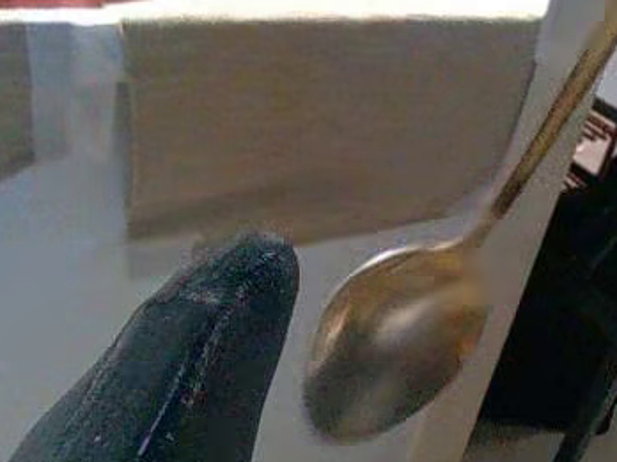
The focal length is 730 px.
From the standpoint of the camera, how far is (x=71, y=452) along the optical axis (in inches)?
2.53

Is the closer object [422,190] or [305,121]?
[305,121]

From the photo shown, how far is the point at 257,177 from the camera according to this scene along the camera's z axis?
493 mm

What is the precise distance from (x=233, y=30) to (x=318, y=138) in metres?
0.105

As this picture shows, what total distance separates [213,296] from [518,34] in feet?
1.658

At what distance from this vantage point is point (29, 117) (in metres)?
0.393

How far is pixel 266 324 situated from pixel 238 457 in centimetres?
1.7

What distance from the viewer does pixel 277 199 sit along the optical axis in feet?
1.691

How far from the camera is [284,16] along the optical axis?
434 mm

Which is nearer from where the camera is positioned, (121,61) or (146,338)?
(146,338)

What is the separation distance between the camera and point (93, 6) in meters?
0.398

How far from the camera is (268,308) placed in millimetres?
92

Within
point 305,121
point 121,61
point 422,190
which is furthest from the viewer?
point 422,190

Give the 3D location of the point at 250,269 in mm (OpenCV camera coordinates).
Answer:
(-7, 5, 89)

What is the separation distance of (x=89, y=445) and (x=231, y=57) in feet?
1.259

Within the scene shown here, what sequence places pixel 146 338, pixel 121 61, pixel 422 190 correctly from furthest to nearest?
pixel 422 190 > pixel 121 61 > pixel 146 338

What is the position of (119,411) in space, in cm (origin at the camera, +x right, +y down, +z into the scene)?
(-1.6, 1.6, 6.6)

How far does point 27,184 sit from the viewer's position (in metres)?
0.426

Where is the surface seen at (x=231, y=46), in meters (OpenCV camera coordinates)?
(-0.044, -0.107, 0.425)

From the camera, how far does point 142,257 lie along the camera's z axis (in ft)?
1.623

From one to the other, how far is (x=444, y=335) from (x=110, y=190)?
1.113ft

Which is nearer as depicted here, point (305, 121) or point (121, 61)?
point (121, 61)

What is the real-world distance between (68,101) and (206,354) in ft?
1.168
